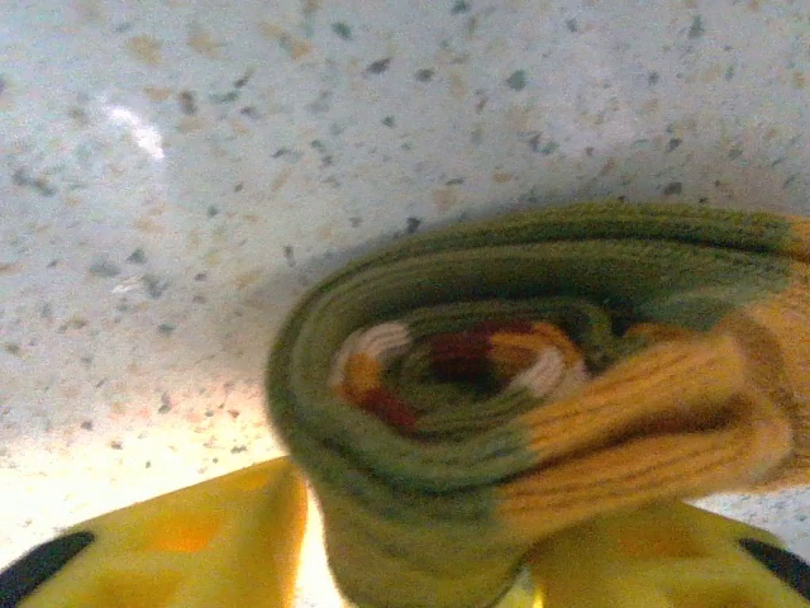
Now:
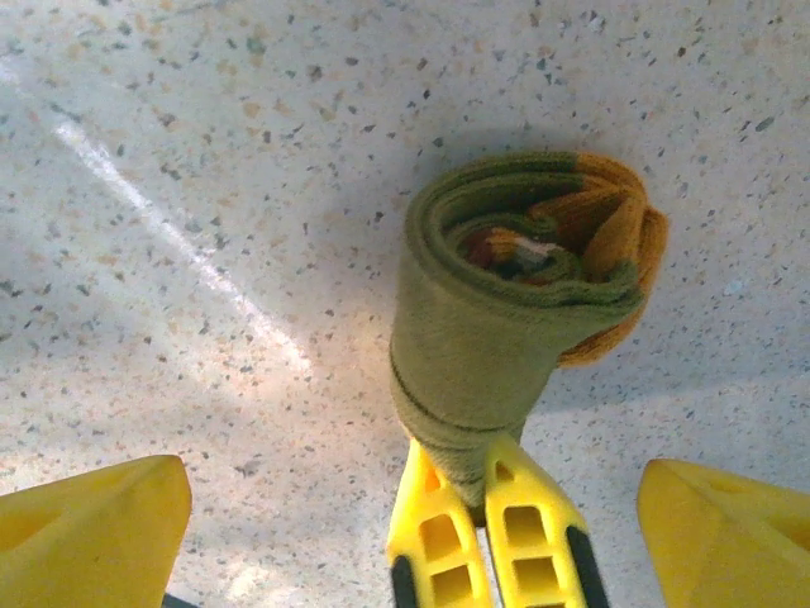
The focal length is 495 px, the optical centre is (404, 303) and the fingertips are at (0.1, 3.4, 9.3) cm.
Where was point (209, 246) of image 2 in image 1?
[137, 296]
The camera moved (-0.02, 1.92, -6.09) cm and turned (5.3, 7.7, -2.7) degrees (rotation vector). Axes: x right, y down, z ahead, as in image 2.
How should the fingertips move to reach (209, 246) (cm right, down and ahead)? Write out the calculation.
Same point in image 1: (137, 296)
Lens distortion: small
Without the rotation = (137, 296) rotated by (-5.3, -7.7, 2.7) degrees = (43, 328)
Parallax in x = 43 - 209 = -166 px
Pixels from centre = 43 - 404 = -361 px
Depth = (focal length * move right - pixels from centre * move ahead) / parallax = (495 * (-0.02) - (-361) * (-6.09)) / (-166) = (-9.9 - 2198.49) / (-166) = -2208.39 / (-166) = 13.3 cm
Right of the camera = (x - centre x) * depth / focal length = (209 - 404) * 13.3 / 495 = -5.2 cm
Down from the camera = (y - centre y) * depth / focal length = (246 - 303) * 13.3 / 495 = -1.5 cm
Offset = (right, down, depth) - fingertips = (-5.2, -1.5, 13.3) - (0.1, 3.4, 9.3) = (-5.3, -4.9, 4.0) cm
Is that point where the fingertips would close? no
